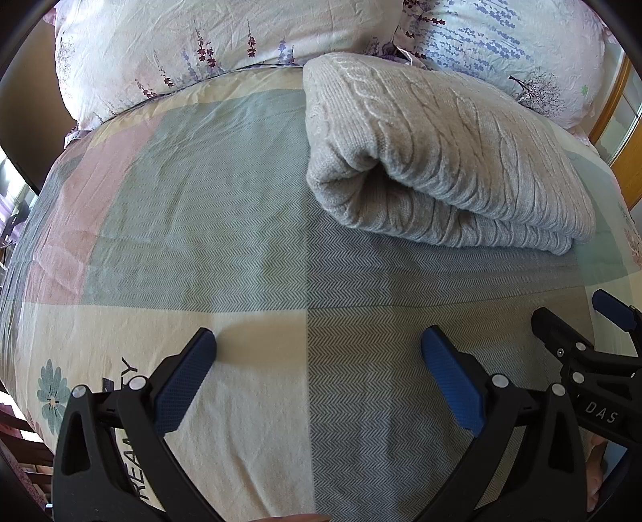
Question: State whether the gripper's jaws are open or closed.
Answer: The gripper's jaws are open.

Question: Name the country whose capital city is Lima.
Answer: Peru

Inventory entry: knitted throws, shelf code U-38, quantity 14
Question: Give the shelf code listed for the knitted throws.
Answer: The shelf code is U-38.

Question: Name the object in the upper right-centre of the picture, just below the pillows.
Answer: A folded cable-knit blanket

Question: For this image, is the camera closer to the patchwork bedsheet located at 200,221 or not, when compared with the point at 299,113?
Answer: yes

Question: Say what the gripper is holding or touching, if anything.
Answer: The gripper isn't holding anything.

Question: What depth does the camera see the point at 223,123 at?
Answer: 7.6 inches

